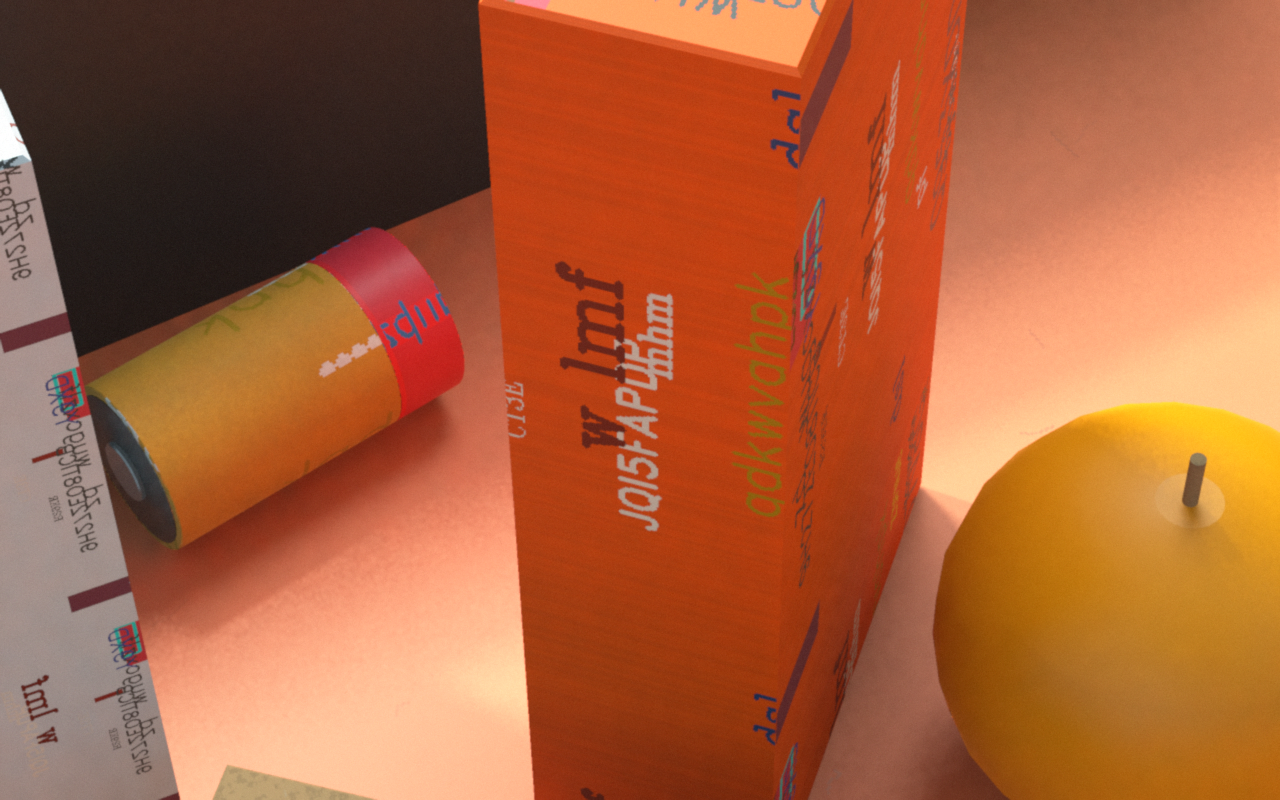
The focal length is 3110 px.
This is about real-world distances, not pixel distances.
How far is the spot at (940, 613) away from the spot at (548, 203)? 13.3 cm
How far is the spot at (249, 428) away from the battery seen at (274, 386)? 0.9 cm
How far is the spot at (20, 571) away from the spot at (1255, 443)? 19.0 cm
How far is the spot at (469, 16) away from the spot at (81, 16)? 8.0 cm
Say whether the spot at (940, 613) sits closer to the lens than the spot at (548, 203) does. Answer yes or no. no
